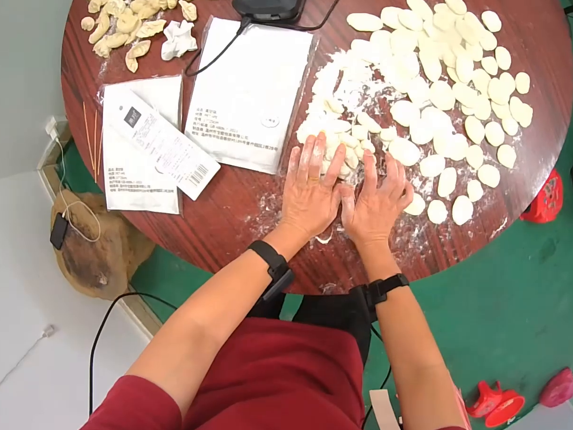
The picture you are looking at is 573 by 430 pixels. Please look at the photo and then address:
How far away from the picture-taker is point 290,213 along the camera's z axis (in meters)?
0.476

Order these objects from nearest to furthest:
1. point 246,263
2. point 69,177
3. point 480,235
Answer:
point 246,263 → point 480,235 → point 69,177

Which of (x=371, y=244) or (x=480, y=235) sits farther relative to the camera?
(x=480, y=235)

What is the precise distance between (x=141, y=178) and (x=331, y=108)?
0.364 m

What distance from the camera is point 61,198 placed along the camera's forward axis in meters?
0.945

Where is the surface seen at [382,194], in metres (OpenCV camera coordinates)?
(0.154, -0.034, 0.450)

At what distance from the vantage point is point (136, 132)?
466 millimetres

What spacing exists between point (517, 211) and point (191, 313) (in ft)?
2.120

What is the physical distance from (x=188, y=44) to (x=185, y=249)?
399 millimetres

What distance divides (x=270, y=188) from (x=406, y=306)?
0.300m

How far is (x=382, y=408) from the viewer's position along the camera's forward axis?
0.953 feet

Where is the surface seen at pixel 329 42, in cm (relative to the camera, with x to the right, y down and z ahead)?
(6.7, -29.4, 42.7)

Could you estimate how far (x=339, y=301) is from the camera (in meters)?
0.663

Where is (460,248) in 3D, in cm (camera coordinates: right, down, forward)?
(35.3, 6.4, 51.5)

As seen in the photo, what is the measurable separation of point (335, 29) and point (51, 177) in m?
1.546

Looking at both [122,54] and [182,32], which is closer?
[182,32]

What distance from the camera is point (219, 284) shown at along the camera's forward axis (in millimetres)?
364

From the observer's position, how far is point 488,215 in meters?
0.491

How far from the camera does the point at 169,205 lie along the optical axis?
1.695 feet

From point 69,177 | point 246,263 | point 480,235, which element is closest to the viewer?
point 246,263

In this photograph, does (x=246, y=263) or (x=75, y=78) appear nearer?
(x=246, y=263)

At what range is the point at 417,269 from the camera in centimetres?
53.9

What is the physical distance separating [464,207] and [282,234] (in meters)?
0.353
